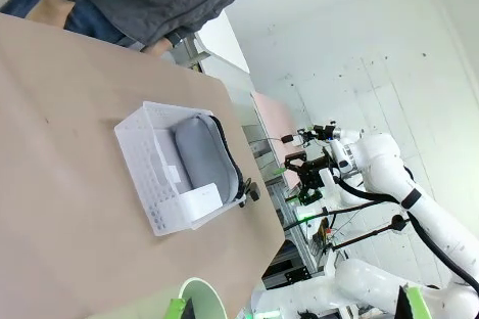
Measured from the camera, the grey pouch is 73.5 cm away.
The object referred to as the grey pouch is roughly 18.8 cm long.
